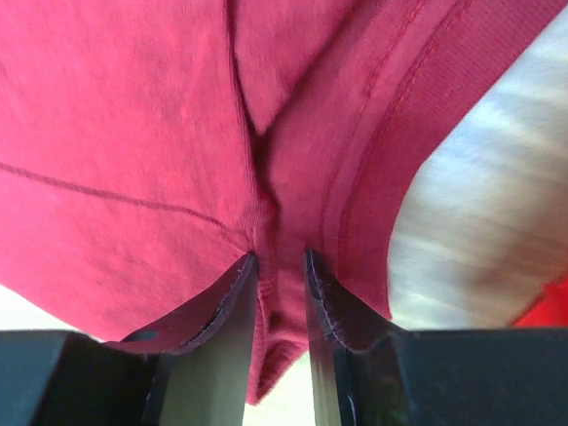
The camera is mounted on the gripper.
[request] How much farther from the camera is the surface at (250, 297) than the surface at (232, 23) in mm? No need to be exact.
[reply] 37
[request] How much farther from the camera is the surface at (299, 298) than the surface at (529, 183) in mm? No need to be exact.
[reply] 36
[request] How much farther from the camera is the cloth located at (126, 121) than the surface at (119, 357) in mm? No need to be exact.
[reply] 71
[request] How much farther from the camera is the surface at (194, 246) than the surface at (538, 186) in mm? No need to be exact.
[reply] 30
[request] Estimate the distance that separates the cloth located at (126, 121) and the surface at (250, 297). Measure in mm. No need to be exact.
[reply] 67
